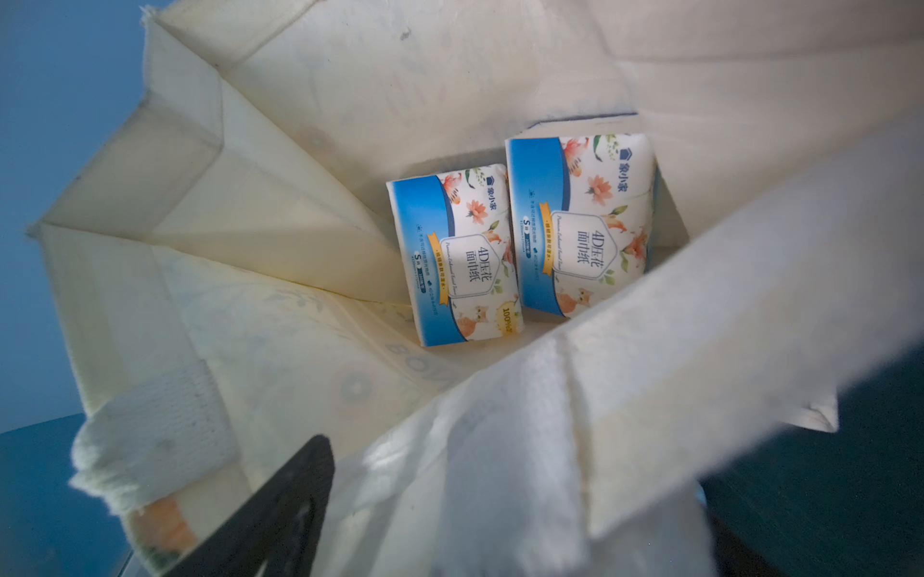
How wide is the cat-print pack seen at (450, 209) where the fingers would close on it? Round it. 8 cm
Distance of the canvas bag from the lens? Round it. 20 cm
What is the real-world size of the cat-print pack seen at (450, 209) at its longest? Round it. 12 cm
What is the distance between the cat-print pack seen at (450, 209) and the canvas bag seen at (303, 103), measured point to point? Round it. 11 cm
